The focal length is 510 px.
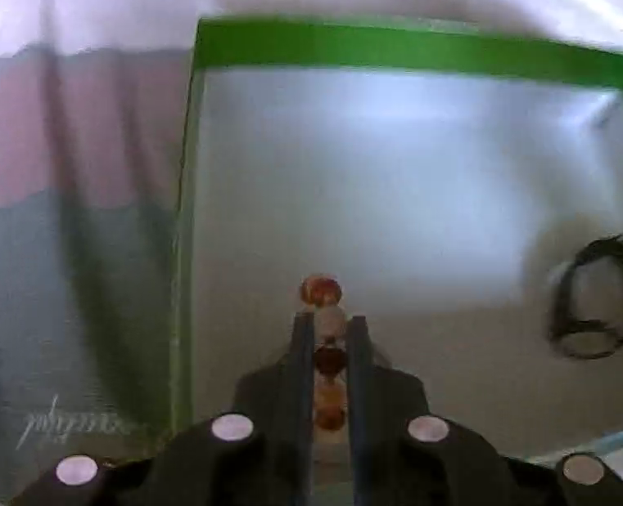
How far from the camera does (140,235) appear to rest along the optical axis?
0.798 ft

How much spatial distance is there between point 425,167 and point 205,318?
14.6 centimetres

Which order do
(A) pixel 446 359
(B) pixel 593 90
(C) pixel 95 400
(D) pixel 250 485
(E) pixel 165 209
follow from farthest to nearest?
(B) pixel 593 90, (E) pixel 165 209, (A) pixel 446 359, (C) pixel 95 400, (D) pixel 250 485

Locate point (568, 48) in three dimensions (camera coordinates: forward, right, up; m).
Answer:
(0.243, 0.147, 0.114)

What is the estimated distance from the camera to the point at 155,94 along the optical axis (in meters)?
0.284

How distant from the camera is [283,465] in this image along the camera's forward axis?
7.3cm

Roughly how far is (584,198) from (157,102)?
0.269 m

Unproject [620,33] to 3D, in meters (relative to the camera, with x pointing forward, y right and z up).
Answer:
(0.375, 0.292, 0.201)

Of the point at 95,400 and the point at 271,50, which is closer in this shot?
the point at 95,400

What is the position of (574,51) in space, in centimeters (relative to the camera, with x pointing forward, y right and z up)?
(24.5, 15.2, 11.3)

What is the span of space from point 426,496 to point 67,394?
188 millimetres

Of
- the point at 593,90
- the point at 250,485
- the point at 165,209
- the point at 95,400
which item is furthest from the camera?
the point at 593,90

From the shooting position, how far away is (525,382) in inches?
9.00

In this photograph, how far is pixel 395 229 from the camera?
25.9cm

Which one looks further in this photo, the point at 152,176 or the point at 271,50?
the point at 152,176

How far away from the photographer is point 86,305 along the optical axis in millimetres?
223

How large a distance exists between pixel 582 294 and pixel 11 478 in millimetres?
304

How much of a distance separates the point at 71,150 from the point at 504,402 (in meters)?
0.266

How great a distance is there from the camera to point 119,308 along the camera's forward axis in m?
0.225

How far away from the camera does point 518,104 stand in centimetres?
28.3

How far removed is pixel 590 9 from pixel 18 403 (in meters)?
0.533

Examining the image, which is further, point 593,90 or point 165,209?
point 593,90

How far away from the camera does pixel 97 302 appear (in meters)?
0.225
